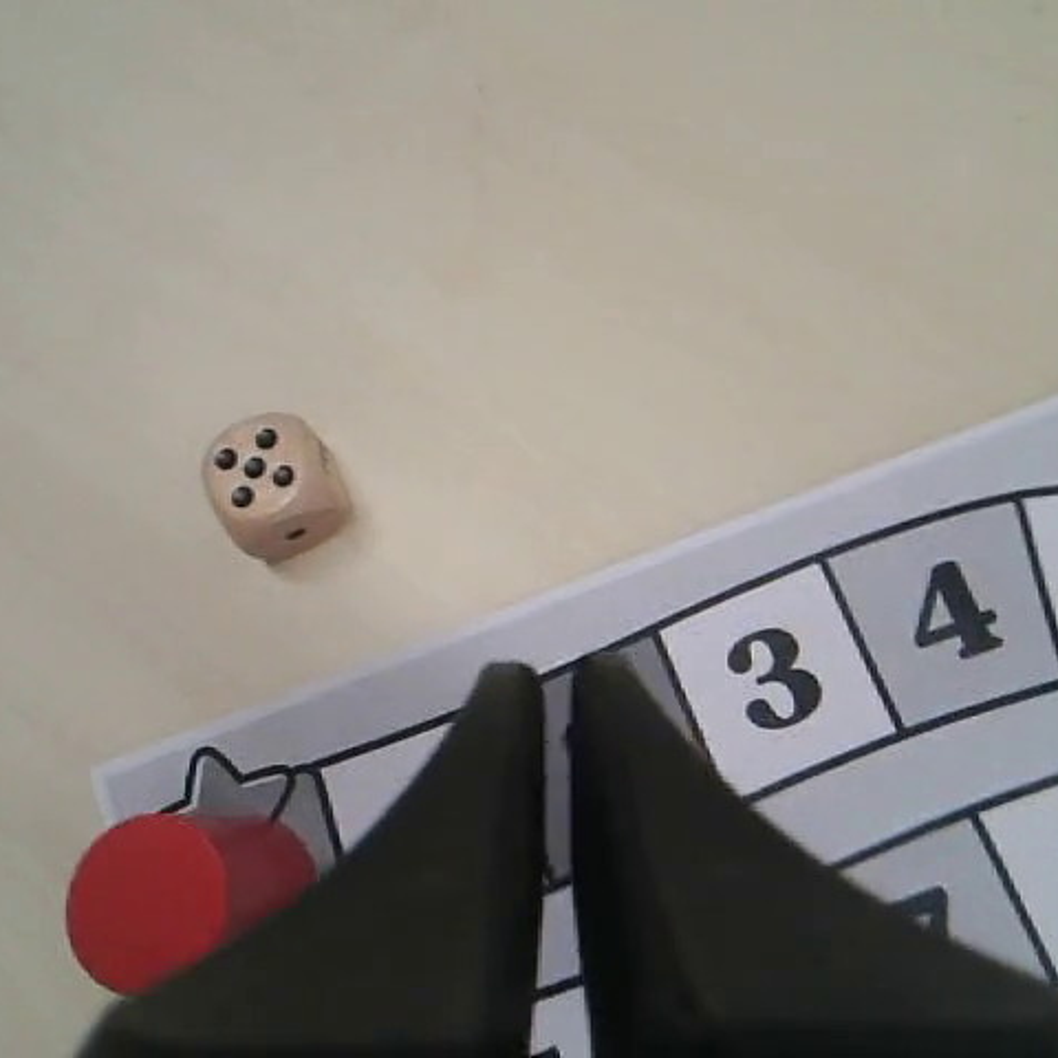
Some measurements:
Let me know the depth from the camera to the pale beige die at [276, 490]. roughly 27 cm
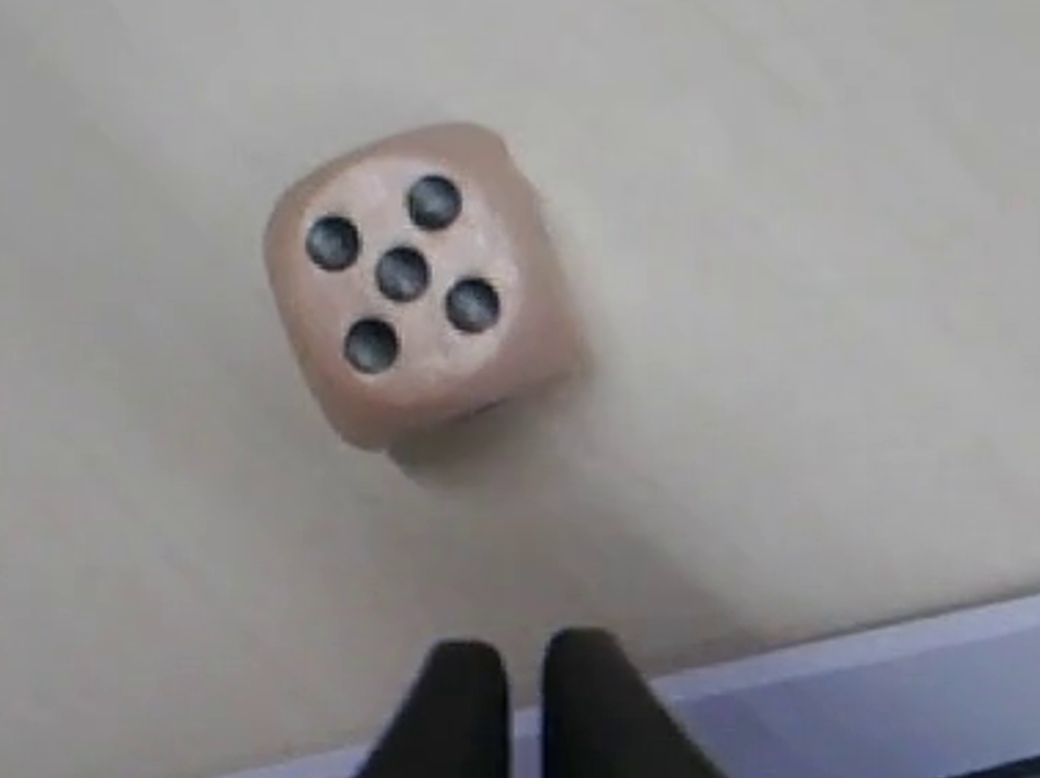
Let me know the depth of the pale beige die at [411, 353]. roughly 14 cm
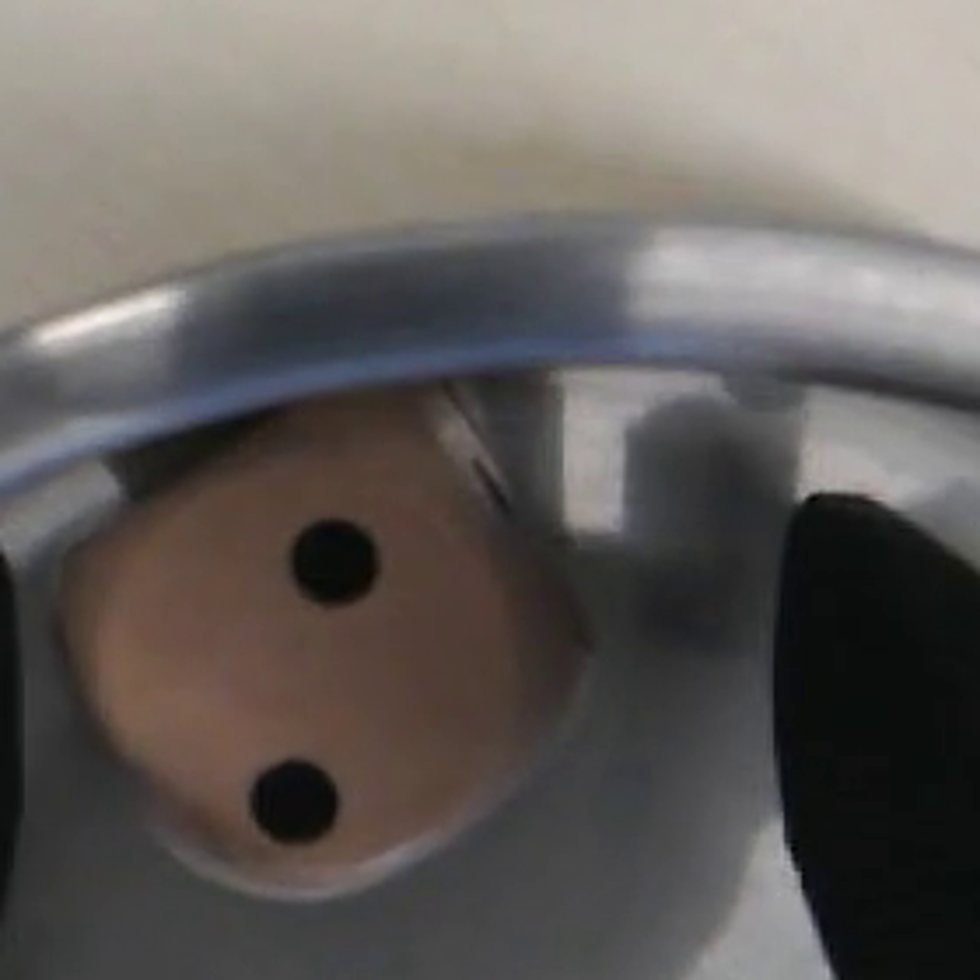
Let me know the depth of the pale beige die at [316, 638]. roughly 11 cm
